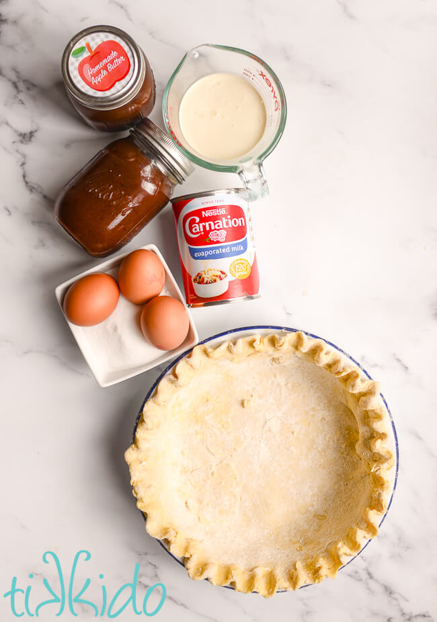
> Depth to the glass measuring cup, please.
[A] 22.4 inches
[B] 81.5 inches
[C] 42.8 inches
A
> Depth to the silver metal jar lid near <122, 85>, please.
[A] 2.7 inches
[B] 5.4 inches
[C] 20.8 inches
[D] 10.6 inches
C
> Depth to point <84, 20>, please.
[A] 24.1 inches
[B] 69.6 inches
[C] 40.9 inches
A
